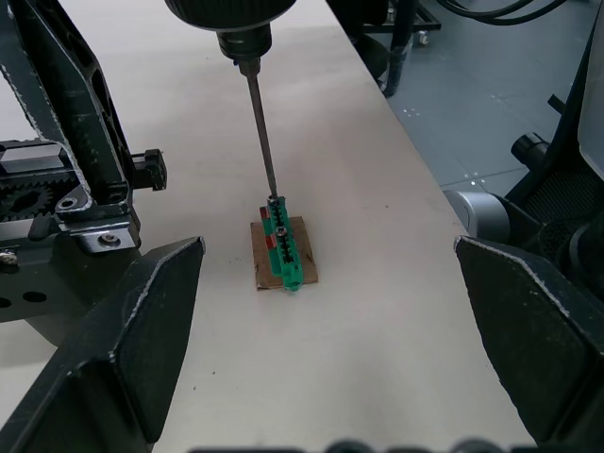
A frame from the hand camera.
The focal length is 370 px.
Q1. Tell me which of point (26,68) and the small green-and-black block located at (283,253) sits nearer to the lens.
A1. Point (26,68).

Q2. Do you think point (493,292) or point (289,243) is closer to the camera?
A2. Point (493,292).

Q3. what is distance of point (216,409) to the camera
Round it.
A3. 13 centimetres.

Q4. Could you estimate how far point (528,312) is from the camera? Round it.
A4. 7 centimetres.

Q5. Give me the range from the camera to point (375,347). Round it.
A5. 15 centimetres.

